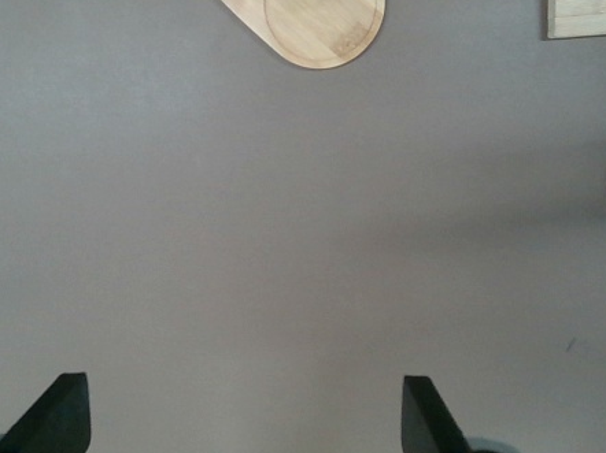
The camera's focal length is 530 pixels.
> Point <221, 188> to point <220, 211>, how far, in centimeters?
Approximately 2.8 cm.
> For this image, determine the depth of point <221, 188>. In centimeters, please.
Approximately 61.1 cm.
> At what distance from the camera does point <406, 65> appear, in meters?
Approximately 0.585 m.
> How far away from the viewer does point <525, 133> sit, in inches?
Approximately 23.8 in.
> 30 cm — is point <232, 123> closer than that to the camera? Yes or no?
No.
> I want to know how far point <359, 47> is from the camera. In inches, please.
Approximately 22.5 in.
